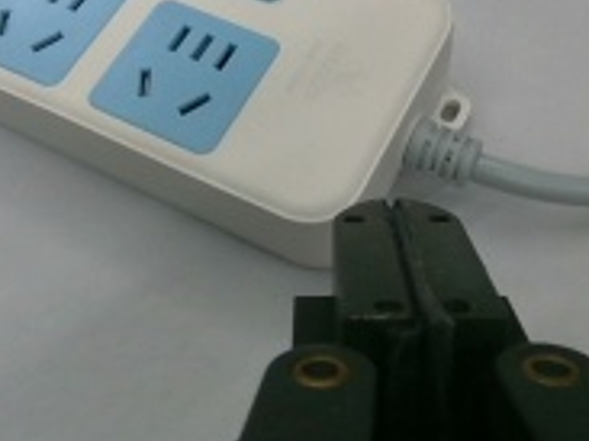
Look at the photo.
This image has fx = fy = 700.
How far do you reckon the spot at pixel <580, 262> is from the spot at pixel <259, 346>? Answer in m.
about 0.082m

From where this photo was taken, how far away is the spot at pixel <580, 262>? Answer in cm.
about 17.0cm

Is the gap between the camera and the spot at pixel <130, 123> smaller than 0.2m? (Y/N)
Y

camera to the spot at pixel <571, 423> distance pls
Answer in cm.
about 6.3cm

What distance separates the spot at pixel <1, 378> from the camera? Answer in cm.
about 17.0cm

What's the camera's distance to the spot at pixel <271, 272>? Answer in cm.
about 17.5cm

